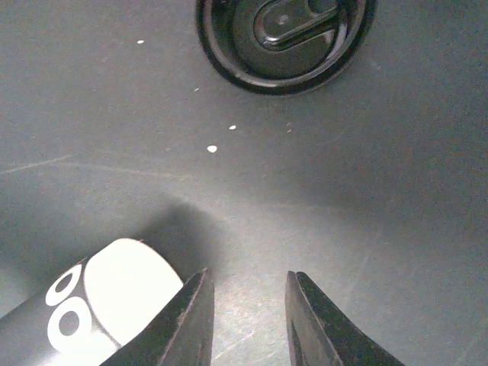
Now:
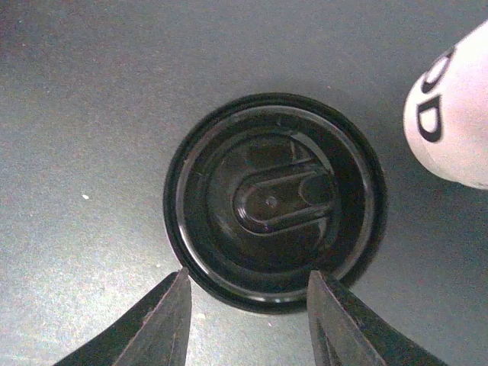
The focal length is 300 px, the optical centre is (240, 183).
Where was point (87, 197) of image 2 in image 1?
[141, 42]
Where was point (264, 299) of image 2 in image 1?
[277, 83]
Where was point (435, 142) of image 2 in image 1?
out of view
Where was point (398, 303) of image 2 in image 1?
[405, 104]
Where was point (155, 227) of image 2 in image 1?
[194, 58]
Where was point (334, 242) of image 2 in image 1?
[339, 45]
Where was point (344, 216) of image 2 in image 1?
[346, 19]
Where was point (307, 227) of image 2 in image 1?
[315, 40]
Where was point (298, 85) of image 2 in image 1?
out of view
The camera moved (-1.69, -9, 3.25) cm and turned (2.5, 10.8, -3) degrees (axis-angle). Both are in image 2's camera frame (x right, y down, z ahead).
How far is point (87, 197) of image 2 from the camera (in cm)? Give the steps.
In image 1: (141, 42)
Lens distortion: small
Corrected for the turn = (141, 42) rotated by (-2.5, -10.8, 3) degrees = (84, 40)
Parallax in y = 40 - 197 = -157 px
Pixels from centre = 40 - 183 = -143 px
Depth = (focal length * move down - pixels from centre * move ahead) / parallax = (300 * (-9) - (-143) * 3.25) / (-157) = (-2700 - (-464.75)) / (-157) = -2235.25 / (-157) = 14.2 cm
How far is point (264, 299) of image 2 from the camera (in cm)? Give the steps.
In image 1: (277, 83)
Lens distortion: small
Corrected for the turn = (277, 83) rotated by (-2.5, -10.8, 3) degrees = (225, 99)
Parallax in y = 99 - 299 = -200 px
Pixels from centre = 99 - 183 = -84 px
Depth = (focal length * move down - pixels from centre * move ahead) / parallax = (300 * (-9) - (-84) * 3.25) / (-200) = (-2700 - (-273)) / (-200) = -2427 / (-200) = 12.1 cm
